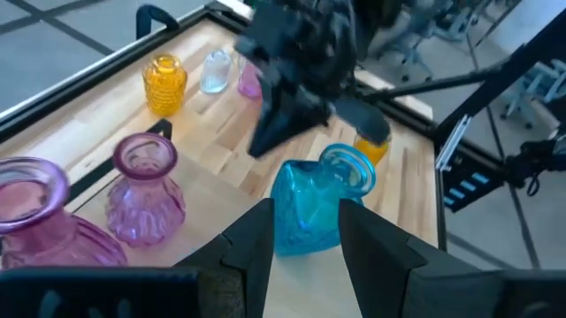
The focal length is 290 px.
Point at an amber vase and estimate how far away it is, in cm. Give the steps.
Position in the image: (164, 71)
Opposite edges: (145, 85), (185, 85)
Span in the image = 185 - 145 = 40 px
Physical span: about 6.4 cm
Distance = focal length * physical span / span in the image = 290 * 6.4 / 40 = 46.4 cm
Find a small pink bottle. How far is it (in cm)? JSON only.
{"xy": [248, 82], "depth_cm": 62.8}
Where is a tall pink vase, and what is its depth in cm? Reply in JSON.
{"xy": [146, 203], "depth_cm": 19.9}
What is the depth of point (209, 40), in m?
0.729
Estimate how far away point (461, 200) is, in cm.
89.4
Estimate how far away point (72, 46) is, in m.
1.741
